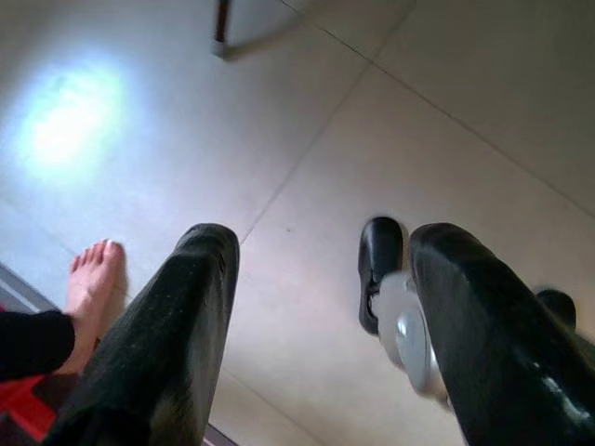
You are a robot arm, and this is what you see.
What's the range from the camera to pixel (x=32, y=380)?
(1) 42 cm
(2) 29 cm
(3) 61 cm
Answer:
(3)
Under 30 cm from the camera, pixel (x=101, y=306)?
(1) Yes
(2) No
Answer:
(2)
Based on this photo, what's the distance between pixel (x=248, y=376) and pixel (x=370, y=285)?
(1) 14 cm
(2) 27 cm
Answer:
(2)
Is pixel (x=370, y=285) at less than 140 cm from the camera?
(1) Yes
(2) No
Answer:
(1)
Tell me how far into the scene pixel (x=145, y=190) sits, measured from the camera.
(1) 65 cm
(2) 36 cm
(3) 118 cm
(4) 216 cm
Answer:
(1)
